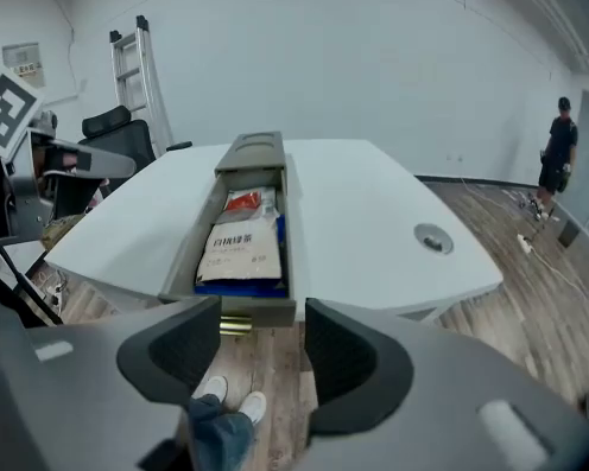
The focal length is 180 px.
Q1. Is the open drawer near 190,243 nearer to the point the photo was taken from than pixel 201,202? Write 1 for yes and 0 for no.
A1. 1

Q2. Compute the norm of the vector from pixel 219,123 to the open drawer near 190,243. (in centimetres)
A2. ~180.6 centimetres

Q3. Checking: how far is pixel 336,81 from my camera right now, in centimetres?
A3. That's 126.8 centimetres.

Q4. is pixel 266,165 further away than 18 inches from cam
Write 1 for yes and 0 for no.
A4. 0

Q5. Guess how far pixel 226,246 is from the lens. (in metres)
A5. I'd estimate 0.193 metres.

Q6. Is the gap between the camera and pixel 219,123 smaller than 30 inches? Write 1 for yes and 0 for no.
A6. 0

